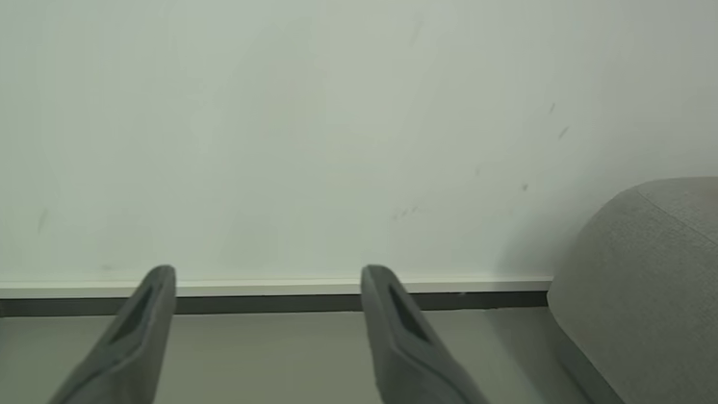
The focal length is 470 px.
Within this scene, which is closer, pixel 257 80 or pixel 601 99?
pixel 257 80

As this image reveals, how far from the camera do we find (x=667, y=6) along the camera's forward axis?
742 mm

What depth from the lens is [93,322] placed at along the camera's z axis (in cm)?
68.2

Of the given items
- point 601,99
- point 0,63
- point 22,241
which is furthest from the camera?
point 601,99

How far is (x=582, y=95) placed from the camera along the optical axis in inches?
30.31

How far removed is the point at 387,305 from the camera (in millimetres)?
103

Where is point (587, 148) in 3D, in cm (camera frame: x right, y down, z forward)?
(34.8, -7.8, 81.3)

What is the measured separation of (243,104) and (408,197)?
0.295 meters

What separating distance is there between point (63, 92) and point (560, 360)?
825mm

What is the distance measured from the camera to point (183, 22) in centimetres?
57.3

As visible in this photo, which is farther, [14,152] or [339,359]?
[339,359]

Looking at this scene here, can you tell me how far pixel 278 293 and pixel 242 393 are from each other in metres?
0.184

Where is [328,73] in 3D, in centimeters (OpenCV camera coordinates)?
(-4.2, -16.9, 65.1)

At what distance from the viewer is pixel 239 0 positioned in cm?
58.2

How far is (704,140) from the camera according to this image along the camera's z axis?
0.866 meters

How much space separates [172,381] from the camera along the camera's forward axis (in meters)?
0.621

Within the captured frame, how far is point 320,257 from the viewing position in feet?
2.528

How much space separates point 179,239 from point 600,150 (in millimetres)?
672

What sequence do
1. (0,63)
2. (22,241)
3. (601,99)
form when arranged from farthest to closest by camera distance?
1. (601,99)
2. (22,241)
3. (0,63)

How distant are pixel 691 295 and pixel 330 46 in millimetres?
510

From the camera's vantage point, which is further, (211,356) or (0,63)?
(211,356)

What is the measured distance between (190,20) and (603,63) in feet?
1.892

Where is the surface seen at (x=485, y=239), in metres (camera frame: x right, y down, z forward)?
(0.211, 0.067, 0.844)
